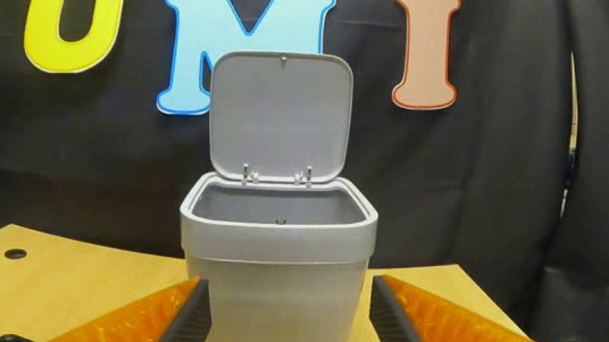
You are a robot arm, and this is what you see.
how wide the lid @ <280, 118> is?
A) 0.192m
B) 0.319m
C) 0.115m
A) 0.192m

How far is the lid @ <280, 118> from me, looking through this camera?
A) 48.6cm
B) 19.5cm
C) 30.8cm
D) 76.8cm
A) 48.6cm

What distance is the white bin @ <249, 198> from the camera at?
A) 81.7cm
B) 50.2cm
B) 50.2cm

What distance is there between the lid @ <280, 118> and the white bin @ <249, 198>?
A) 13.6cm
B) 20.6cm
A) 13.6cm

